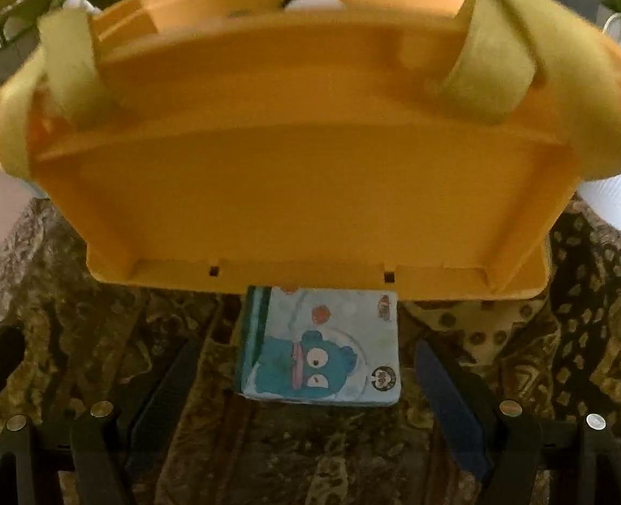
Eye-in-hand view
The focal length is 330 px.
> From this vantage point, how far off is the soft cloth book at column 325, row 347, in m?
0.137 meters
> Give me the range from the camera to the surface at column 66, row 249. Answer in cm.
21.8 centimeters
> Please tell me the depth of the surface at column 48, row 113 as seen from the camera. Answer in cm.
8.0 centimeters
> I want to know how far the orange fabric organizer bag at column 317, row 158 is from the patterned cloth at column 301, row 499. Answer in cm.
14.6 centimeters
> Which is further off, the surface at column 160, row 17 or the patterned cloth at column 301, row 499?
The surface at column 160, row 17
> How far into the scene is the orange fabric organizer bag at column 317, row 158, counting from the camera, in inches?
4.3 inches
